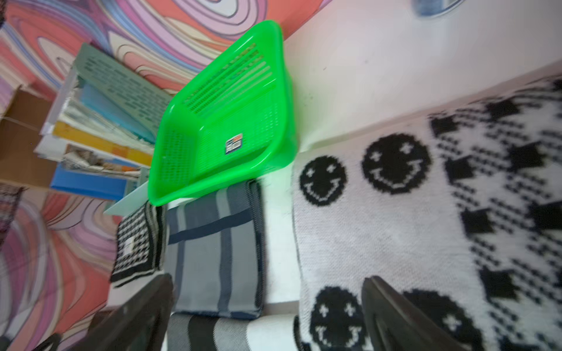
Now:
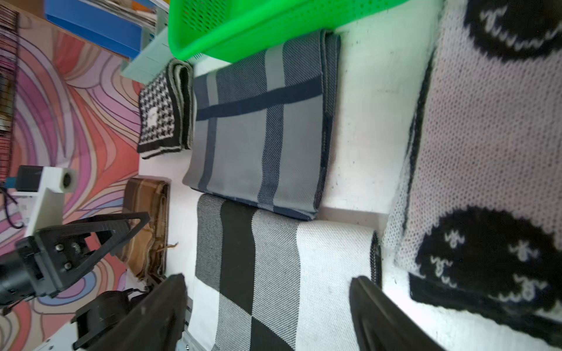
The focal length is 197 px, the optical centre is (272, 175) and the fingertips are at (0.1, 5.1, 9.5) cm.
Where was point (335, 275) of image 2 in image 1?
out of view
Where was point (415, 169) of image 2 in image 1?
[301, 267]
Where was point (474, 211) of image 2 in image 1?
[327, 289]
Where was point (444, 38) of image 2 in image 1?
[294, 194]
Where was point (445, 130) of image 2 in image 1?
[306, 242]
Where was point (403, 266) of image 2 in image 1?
[305, 338]
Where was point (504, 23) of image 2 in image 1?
[314, 189]
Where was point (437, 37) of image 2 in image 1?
[292, 194]
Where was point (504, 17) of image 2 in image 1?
[313, 186]
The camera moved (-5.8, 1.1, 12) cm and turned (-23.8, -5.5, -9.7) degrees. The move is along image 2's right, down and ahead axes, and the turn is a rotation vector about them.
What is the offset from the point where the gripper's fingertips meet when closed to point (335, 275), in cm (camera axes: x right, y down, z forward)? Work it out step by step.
Same point in image 1: out of view, so can't triangulate
Depth by eye ≈ 20.4 cm
Right of the camera ≈ 6.6 cm
Down from the camera ≈ 9.7 cm
From the fingertips = (right, down, depth) - fingertips = (6.6, 9.7, 20.4) - (0.1, 5.1, 9.5) = (6.5, 4.6, 10.9) cm
Between the fingers? no
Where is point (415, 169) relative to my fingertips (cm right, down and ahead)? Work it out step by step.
Same point in image 1: (301, 267)
Lens distortion: small
Without the rotation = (301, 267) rotated by (23.8, 5.5, 9.7) degrees = (309, 185)
Disparity in x = 309 - 415 = -106 px
Pixels from centre = 309 - 272 = 37 px
Depth = (focal length × move right - pixels from centre × move ahead) / disparity = (197 × (-5.8) - 37 × 12) / (-106) = (-1142.6 - 444) / (-106) = -1586.6 / (-106) = 15.0 cm
Right of the camera = (x - centre x) × depth / focal length = (415 - 272) × 15.0 / 197 = 10.9 cm
Down from the camera = (y - centre y) × depth / focal length = (169 - 175) × 15.0 / 197 = -0.5 cm
From the fingertips = (right, down, depth) - fingertips = (10.9, -0.5, 15.0) - (0.1, 5.1, 9.5) = (10.8, -5.6, 5.5) cm
Between the fingers? no
